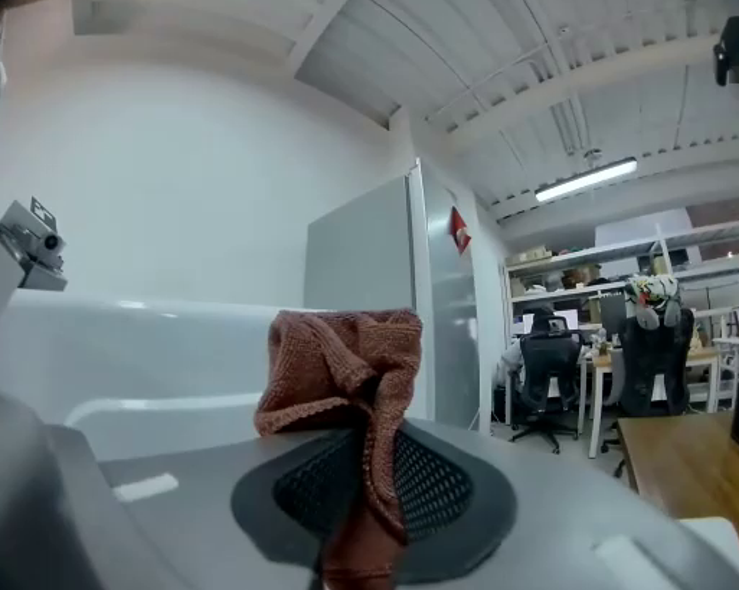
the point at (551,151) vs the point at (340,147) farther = The point at (551,151)
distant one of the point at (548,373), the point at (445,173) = The point at (445,173)
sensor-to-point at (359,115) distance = 1.50 m
